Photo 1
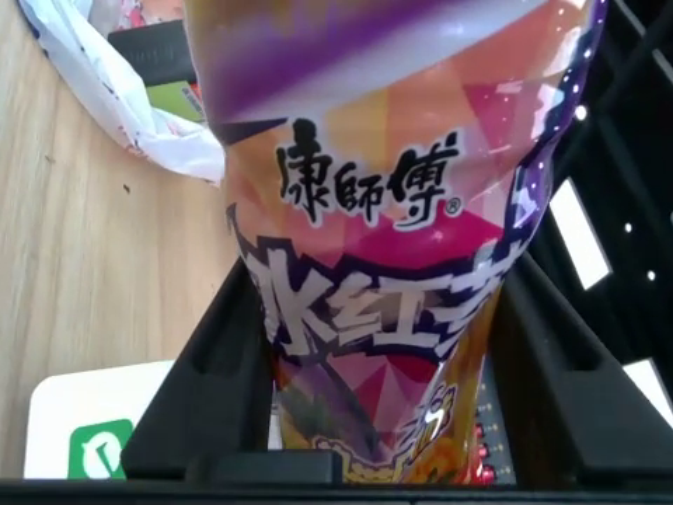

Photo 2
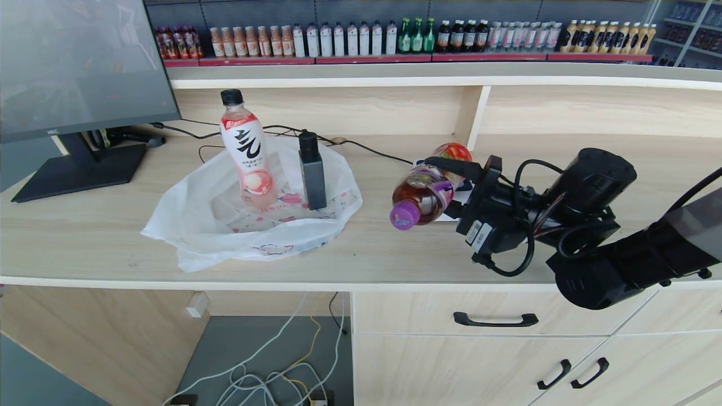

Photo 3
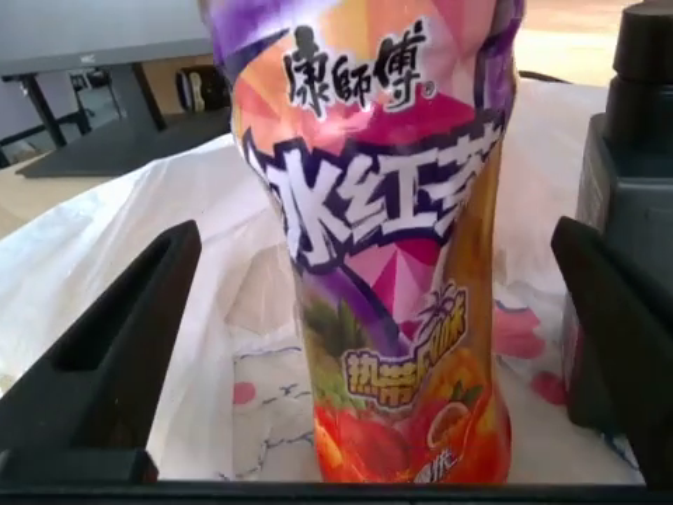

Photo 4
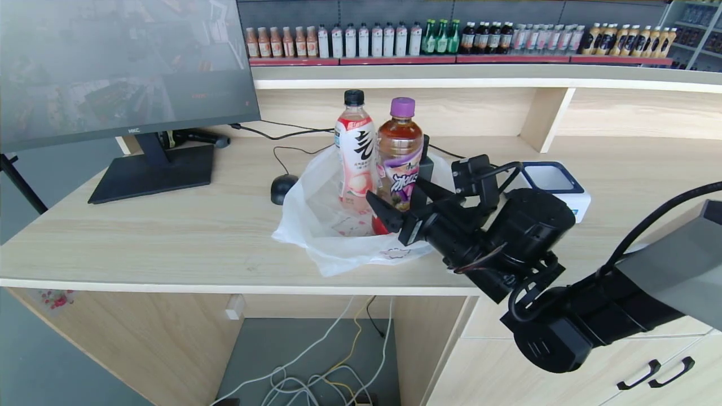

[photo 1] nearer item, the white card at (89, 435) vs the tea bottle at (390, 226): the tea bottle
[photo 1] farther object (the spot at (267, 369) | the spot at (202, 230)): the spot at (202, 230)
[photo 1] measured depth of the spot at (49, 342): 6.7 in
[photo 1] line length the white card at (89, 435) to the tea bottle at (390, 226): 4.8 in
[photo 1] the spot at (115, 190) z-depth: 9.6 in
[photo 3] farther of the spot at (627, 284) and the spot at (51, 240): the spot at (51, 240)
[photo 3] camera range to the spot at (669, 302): 3.5 in
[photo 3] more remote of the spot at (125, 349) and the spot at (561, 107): the spot at (561, 107)
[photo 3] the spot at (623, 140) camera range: 5.2 in
